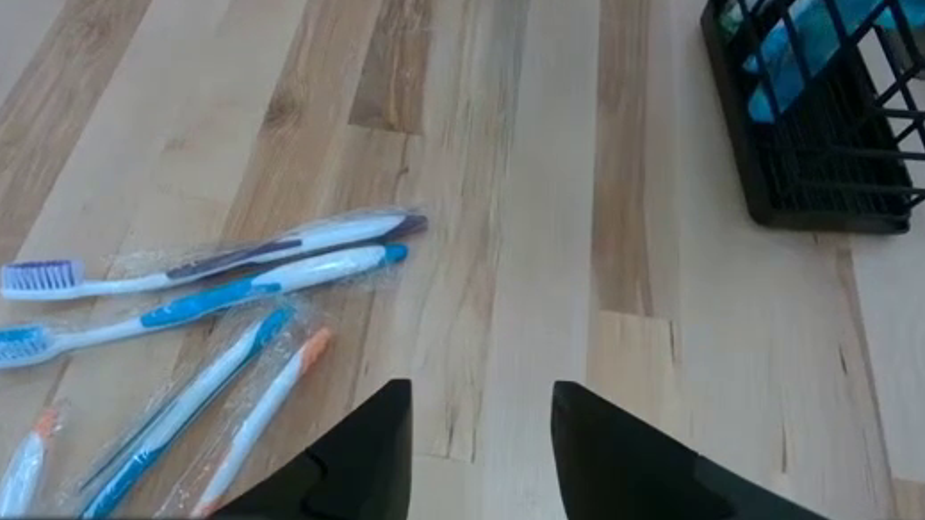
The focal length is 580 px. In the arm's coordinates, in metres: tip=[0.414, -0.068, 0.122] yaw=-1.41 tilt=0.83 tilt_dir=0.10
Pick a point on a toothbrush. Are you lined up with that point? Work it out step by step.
Toothbrush: at (22, 346)
Going straight down, the gripper lands at: (431, 503)
Offset right in the picture ~ -0.166 m
Offset up in the picture ~ 0.056 m
Picture right, in the arm's axes = (cos(yaw), sin(yaw)) = (cos(-1.41), sin(-1.41)) = (0.160, -0.987)
Picture up, in the arm's axes = (-sin(yaw), cos(yaw)) = (0.987, 0.160)
Move = offset right * picture right + offset up * picture up = -0.166 * (0.160, -0.987) + 0.056 * (0.987, 0.160) = (0.029, 0.173) m
Target = tip + move = (0.414, -0.068) + (0.029, 0.173) = (0.443, 0.105) m
Length of the move = sqrt(0.029**2 + 0.173**2) = 0.175 m
Lined up (within 0.02 m)? 0.175 >= 0.02, so no
